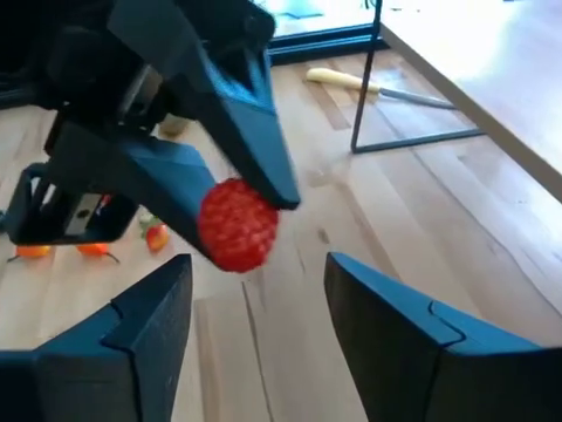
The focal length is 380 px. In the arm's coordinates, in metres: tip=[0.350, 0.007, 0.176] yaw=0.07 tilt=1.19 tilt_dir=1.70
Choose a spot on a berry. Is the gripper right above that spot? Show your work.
Berry: pixel (235, 223)
Going straight down, the gripper lands at: (266, 273)
Gap right in the picture ≈ -0.006 m
Gap up in the picture ≈ 0.000 m
Picture right, in the arm's axes = (cos(yaw), sin(yaw)) = (cos(0.07), sin(0.07)) = (0.998, 0.070)
Picture up, in the arm's axes = (-sin(yaw), cos(yaw)) = (-0.070, 0.998)
Move = gap right × picture right + gap up × picture up = -0.006 × (0.998, 0.070) + 0.000 × (-0.070, 0.998) = (-0.006, 0.000) m
Target = tip + move = (0.350, 0.007) + (-0.006, 0.000) = (0.344, 0.007) m
Length of the move = √((-0.006)² + 0.000²) = 0.006 m
Lined up (within 0.02 m)? 0.006 < 0.02, so yes
